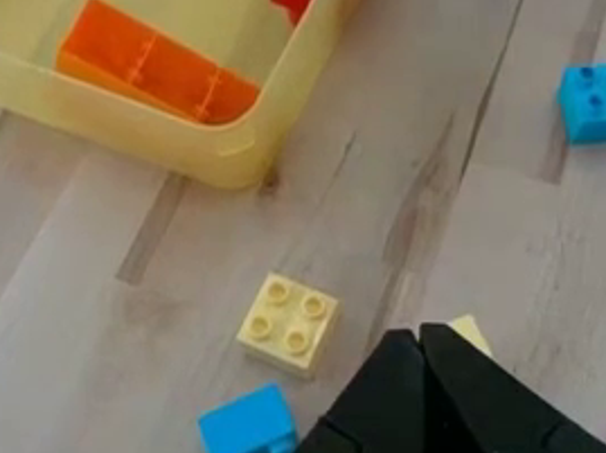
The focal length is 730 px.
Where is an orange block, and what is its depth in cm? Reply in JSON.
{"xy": [154, 59], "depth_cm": 31.7}
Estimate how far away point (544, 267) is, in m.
0.33
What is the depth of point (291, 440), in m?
0.27
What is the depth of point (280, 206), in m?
0.34
